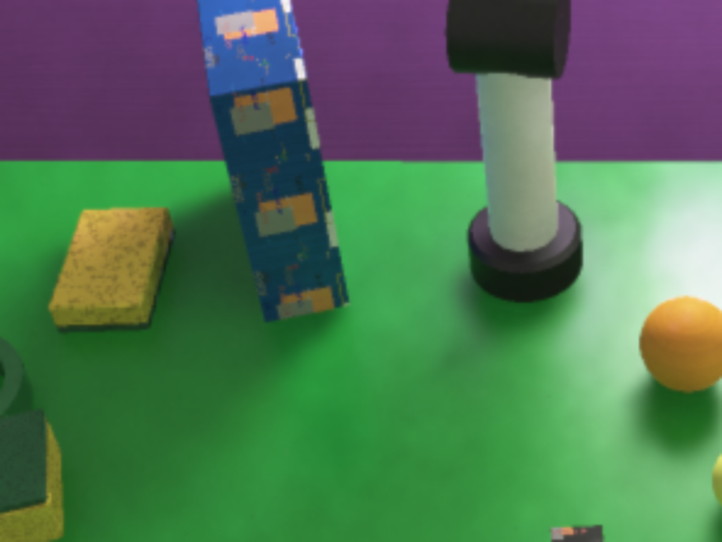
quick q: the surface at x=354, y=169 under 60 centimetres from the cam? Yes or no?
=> no
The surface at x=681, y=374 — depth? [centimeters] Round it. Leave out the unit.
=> 81
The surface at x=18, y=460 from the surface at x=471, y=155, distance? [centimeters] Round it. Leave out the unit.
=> 76
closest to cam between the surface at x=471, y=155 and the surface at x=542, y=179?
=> surface at x=542, y=179
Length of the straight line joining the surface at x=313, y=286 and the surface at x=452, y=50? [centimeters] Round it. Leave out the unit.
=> 20
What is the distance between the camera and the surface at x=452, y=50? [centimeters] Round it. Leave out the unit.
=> 79
